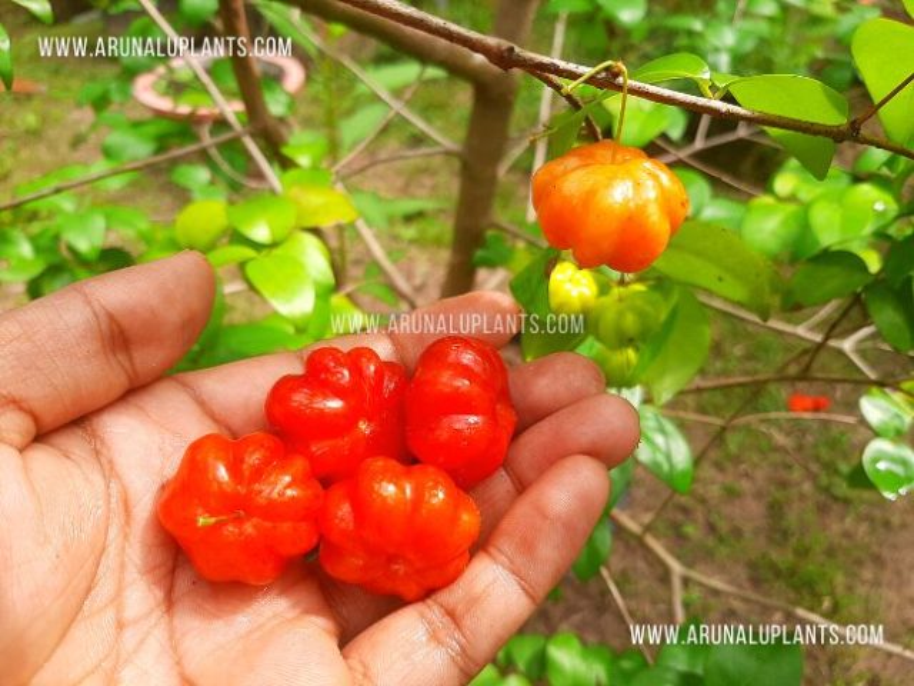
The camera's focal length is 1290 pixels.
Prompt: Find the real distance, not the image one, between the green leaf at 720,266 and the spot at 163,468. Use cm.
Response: approximately 14.6 cm

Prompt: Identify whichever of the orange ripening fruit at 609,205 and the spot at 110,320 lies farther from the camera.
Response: the spot at 110,320

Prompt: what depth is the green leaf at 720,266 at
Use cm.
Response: approximately 29.3 cm

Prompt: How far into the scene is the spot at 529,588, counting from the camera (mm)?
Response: approximately 305 mm

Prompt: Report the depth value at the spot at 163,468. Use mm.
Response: approximately 324 mm

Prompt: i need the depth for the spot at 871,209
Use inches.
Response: approximately 12.9 in

